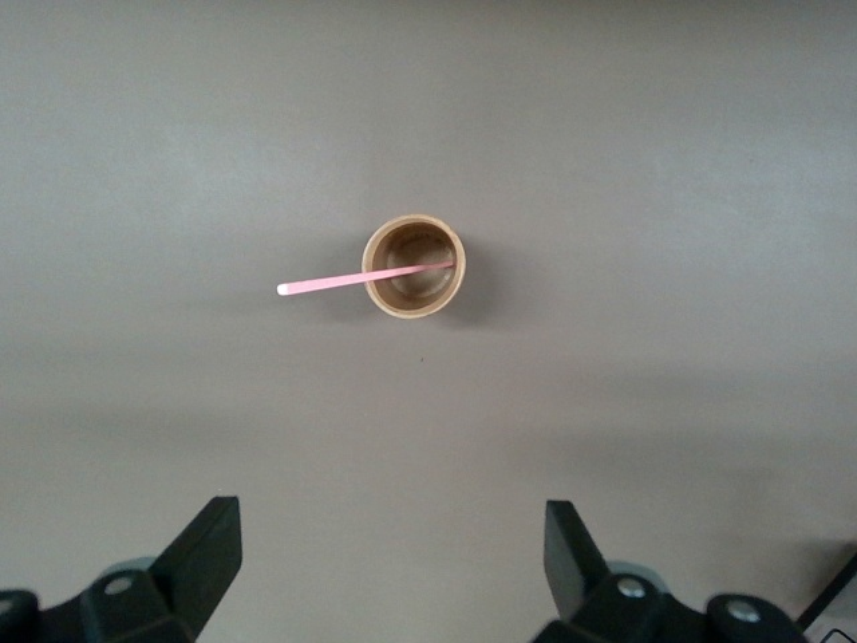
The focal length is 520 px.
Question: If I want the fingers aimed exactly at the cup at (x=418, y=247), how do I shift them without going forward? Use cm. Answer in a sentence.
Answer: Correction is 0.1 centimetres to the right and 9.4 centimetres up.

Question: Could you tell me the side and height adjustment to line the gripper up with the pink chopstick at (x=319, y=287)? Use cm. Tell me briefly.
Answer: Just 6.5 centimetres to the left and 6.2 centimetres up.

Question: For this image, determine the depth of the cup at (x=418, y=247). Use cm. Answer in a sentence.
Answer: It's roughly 52.4 centimetres from the lens.

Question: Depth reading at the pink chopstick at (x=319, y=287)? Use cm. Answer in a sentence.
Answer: Its depth is about 36.1 centimetres.

